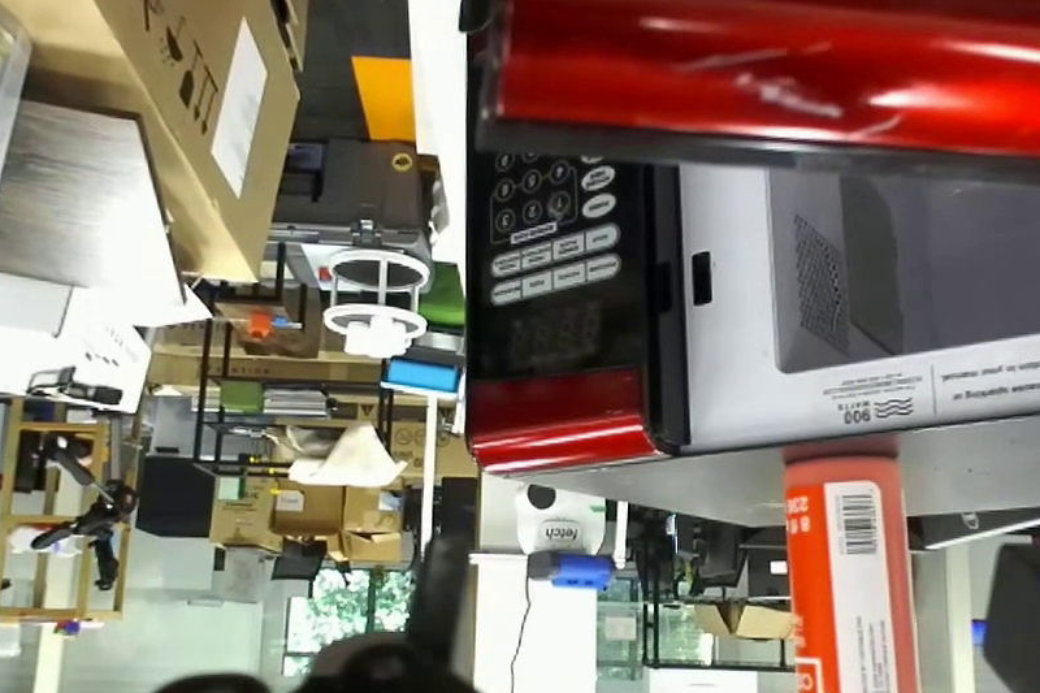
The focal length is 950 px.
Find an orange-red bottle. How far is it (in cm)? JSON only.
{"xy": [856, 618], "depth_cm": 39.3}
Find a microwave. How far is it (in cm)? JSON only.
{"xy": [564, 424], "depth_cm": 41.2}
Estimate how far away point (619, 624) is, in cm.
470.1
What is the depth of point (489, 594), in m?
3.92
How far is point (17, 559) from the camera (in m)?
3.13
